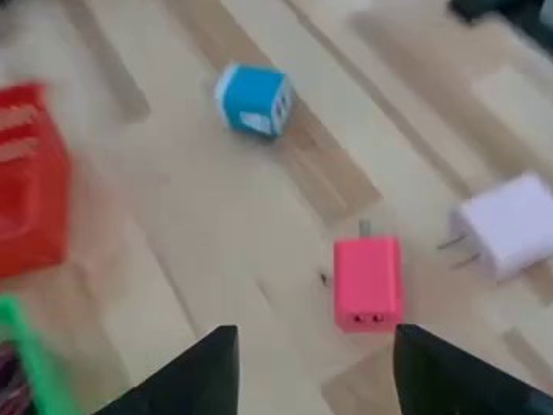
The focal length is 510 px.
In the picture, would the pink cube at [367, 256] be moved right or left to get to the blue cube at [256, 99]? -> left
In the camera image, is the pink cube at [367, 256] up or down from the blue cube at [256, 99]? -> down
